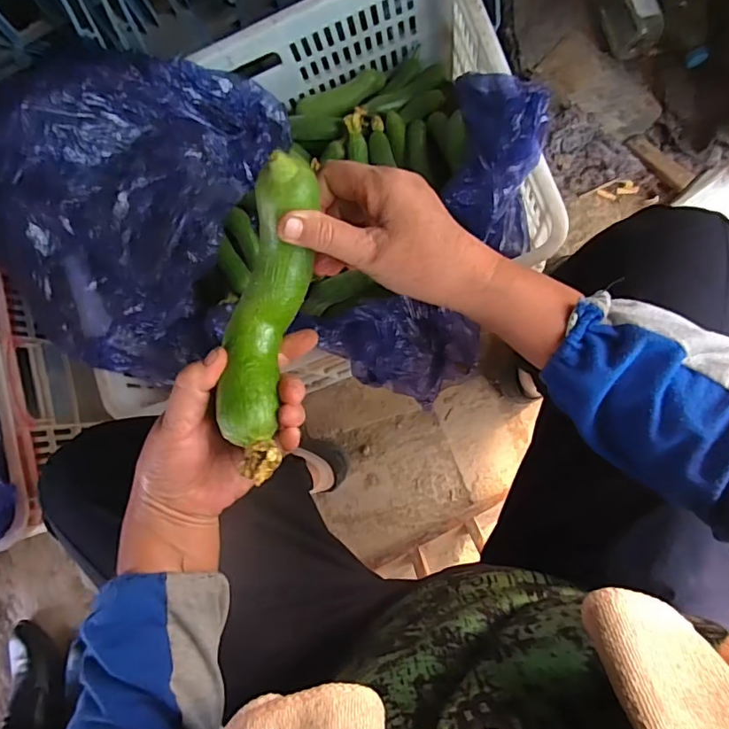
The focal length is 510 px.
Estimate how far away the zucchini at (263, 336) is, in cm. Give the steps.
Opposite edges: (288, 150), (254, 484)
Physical size ~ 22.0 cm
Size in pixels = sqrt((288 - 254)**2 + (484 - 150)**2) = 336 px
Distance from the camera = focal length * physical size / size in pixels = 510 * 22.0 / 336 = 33.4 cm
